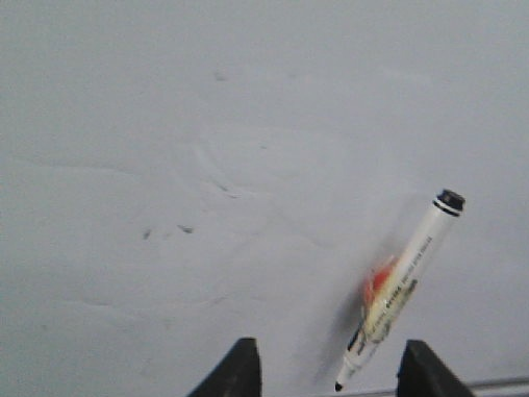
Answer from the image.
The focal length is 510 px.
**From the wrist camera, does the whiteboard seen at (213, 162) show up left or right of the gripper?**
I'm going with left.

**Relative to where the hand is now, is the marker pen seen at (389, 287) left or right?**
Right, I think.

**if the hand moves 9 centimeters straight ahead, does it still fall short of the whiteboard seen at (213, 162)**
Yes.

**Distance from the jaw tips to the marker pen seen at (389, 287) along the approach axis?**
About 15 centimeters, forward only.

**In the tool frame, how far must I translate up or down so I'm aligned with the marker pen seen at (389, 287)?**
Move 5 centimeters down.

